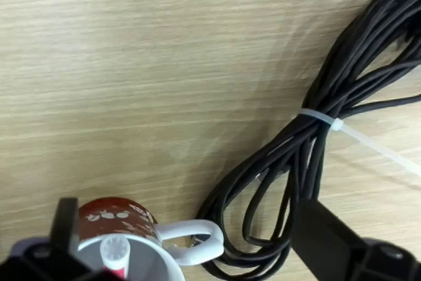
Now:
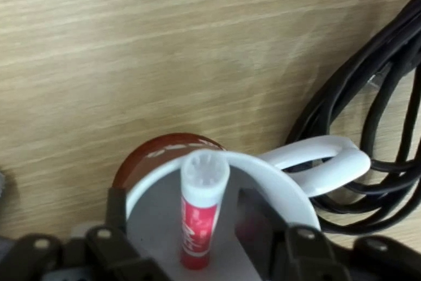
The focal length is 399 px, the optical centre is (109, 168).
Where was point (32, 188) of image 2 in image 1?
[10, 231]
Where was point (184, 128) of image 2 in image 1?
[125, 196]
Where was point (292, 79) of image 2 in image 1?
[206, 168]
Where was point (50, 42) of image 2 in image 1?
[31, 127]
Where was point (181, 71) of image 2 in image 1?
[126, 155]
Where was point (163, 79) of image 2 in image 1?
[112, 160]
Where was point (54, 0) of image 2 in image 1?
[36, 97]
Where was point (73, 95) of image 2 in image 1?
[45, 166]
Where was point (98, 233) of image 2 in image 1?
on the gripper
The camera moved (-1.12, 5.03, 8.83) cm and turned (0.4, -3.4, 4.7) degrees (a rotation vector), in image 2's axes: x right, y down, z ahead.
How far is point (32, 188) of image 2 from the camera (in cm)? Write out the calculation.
Match in image 1: (10, 231)
Lens distortion: small
Without the rotation = (10, 231) rotated by (-0.4, 3.4, -4.7) degrees = (40, 240)
Parallax in y = 240 - 188 = 52 px
Pixels from centre = 240 - 168 = 72 px
Depth = (focal length × move down - pixels from centre × move ahead) / parallax = (399 × 5.03 - 72 × 8.83) / 52 = (2006.97 - 635.76) / 52 = 1371.21 / 52 = 26.4 cm
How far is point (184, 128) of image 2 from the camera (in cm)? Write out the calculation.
Match in image 1: (125, 196)
Lens distortion: small
Without the rotation = (125, 196) rotated by (-0.4, 3.4, -4.7) degrees = (151, 197)
Parallax in y = 197 - 128 = 69 px
Pixels from centre = 197 - 168 = 29 px
Depth = (focal length × move down - pixels from centre × move ahead) / parallax = (399 × 5.03 - 29 × 8.83) / 69 = (2006.97 - 256.07) / 69 = 1750.9 / 69 = 25.4 cm
